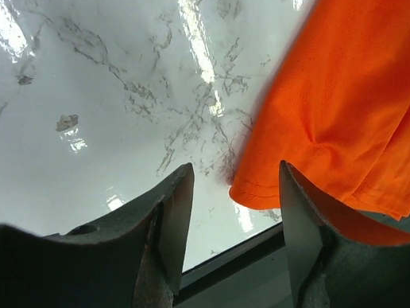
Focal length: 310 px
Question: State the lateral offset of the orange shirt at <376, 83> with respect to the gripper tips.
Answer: Right by 3.7 inches.

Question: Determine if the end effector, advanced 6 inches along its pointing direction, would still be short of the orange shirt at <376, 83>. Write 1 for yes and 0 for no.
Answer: 0

